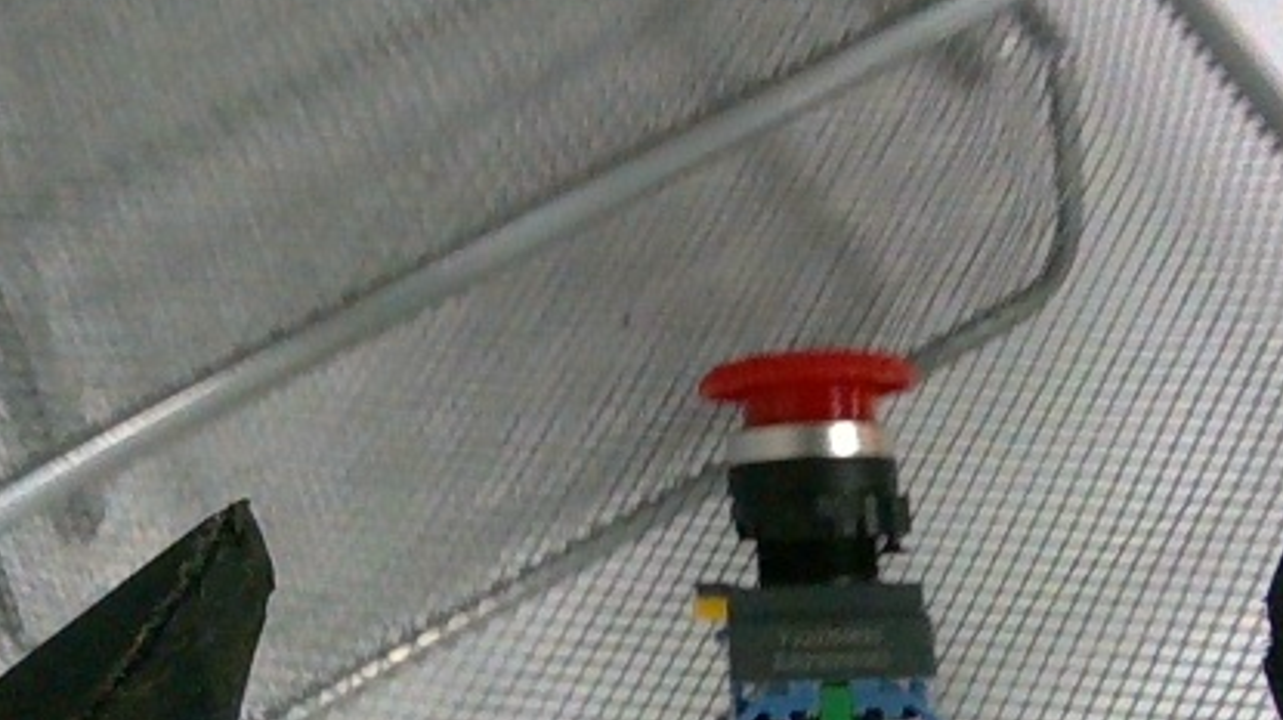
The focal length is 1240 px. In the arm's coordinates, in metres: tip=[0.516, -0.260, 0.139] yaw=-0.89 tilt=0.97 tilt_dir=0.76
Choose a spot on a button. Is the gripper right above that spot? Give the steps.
Button: at (823, 656)
Where the gripper would land: (745, 681)
Offset right in the picture ≈ 0.012 m
Offset up in the picture ≈ 0.004 m
Picture right, in the arm's axes = (cos(yaw), sin(yaw)) = (cos(-0.89), sin(-0.89)) = (0.629, -0.777)
Picture up, in the arm's axes = (-sin(yaw), cos(yaw)) = (0.777, 0.629)
Move = offset right * picture right + offset up * picture up = 0.012 * (0.629, -0.777) + 0.004 * (0.777, 0.629) = (0.011, -0.007) m
New position = tip + move = (0.516, -0.260) + (0.011, -0.007) = (0.527, -0.267) m
Distance to move = sqrt(0.011^2 + (-0.007)^2) = 0.013 m
Lined up (within 0.02 m)? 0.013 < 0.02, so yes
